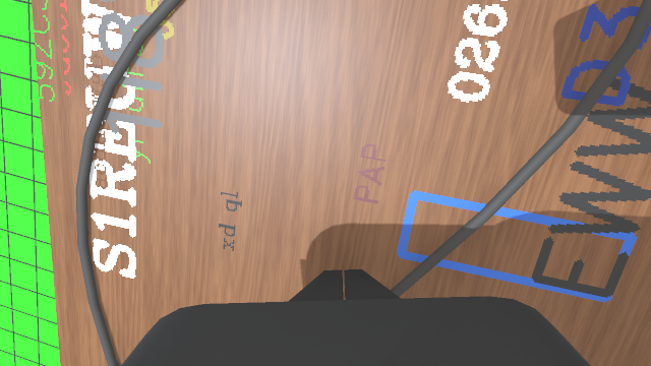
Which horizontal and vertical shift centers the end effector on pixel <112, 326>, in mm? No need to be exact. left 104 millimeters; down 37 millimeters
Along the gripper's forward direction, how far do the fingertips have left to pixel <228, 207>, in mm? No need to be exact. 8 millimeters
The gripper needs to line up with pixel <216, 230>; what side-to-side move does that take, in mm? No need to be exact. left 50 millimeters
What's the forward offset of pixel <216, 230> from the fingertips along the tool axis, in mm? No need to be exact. 9 millimeters
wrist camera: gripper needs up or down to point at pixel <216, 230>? up
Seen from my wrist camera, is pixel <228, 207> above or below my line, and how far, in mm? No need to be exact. up 24 millimeters
